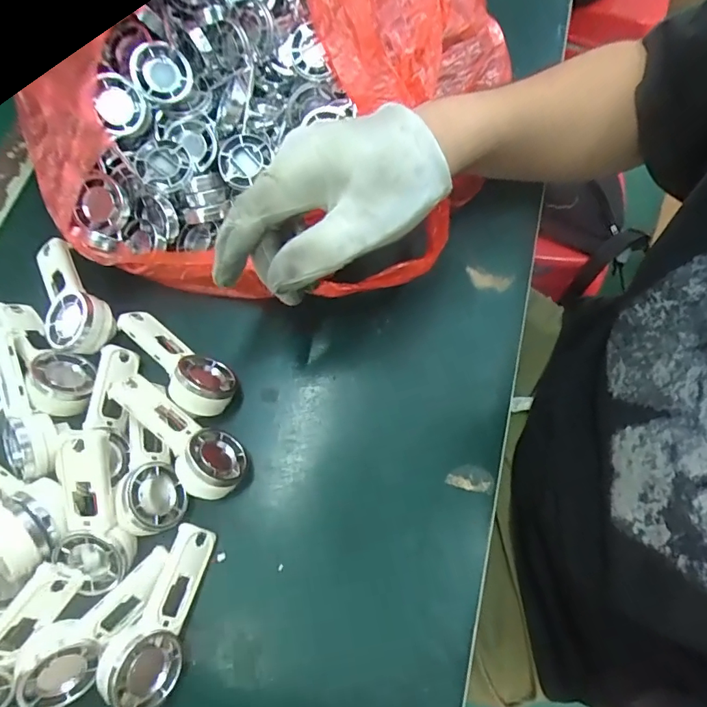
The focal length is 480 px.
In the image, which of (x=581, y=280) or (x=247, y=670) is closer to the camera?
(x=247, y=670)

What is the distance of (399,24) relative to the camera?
346mm

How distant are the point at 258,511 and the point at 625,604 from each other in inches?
9.37

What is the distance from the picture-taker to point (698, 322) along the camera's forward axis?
0.33 m

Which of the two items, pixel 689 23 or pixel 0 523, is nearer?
pixel 0 523

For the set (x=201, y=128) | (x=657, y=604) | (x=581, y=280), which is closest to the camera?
(x=657, y=604)

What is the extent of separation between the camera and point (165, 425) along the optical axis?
282 millimetres

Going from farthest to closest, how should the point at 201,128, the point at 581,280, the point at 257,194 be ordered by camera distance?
the point at 581,280, the point at 201,128, the point at 257,194

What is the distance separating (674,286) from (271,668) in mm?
375

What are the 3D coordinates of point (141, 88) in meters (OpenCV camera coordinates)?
(-0.147, -0.184, 0.334)

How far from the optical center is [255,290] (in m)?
0.34

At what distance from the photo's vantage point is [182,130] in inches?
13.61

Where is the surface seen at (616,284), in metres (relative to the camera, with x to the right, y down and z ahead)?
(0.418, -0.109, 0.766)

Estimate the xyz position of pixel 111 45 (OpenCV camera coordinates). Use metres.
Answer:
(-0.166, -0.211, 0.329)

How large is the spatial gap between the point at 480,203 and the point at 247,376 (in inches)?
8.95

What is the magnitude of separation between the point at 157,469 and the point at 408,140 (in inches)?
9.15

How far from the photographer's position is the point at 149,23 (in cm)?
33.0

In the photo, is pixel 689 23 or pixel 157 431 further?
pixel 689 23

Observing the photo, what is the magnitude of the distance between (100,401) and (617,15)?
3.745 feet

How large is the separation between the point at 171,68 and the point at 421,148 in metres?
0.20

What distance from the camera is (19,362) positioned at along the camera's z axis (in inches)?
11.33

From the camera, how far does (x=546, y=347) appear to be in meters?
0.50

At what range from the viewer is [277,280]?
243 millimetres
